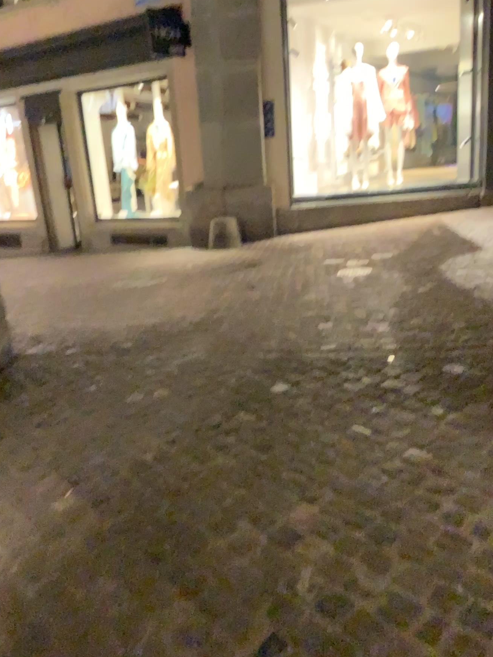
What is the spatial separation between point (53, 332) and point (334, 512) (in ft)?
9.24

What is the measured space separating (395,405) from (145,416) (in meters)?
1.14

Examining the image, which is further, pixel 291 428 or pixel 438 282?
pixel 438 282

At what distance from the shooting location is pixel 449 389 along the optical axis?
270cm

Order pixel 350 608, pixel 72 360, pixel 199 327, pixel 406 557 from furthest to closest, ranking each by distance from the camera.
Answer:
pixel 199 327, pixel 72 360, pixel 406 557, pixel 350 608

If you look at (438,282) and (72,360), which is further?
(438,282)

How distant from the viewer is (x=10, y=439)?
111 inches

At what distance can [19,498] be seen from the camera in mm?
2337

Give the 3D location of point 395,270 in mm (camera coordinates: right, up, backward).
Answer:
(1144, 441, -4607)

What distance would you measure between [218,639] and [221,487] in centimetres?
64

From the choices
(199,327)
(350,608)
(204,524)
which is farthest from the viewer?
(199,327)

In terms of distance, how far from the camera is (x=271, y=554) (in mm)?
1834

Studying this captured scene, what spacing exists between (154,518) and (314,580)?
0.63 m

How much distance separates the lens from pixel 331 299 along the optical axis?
13.8 ft

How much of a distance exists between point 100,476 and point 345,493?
97cm

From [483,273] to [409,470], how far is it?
2.50 meters

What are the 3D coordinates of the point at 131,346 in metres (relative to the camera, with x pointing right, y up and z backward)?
(-0.73, -0.12, -3.84)

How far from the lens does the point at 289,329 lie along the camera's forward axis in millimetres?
3765

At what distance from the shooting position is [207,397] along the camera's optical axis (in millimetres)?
2919

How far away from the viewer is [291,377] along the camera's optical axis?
9.97ft

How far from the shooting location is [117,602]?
5.76 feet

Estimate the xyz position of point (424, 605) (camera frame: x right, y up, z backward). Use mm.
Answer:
(457, -713, -1576)
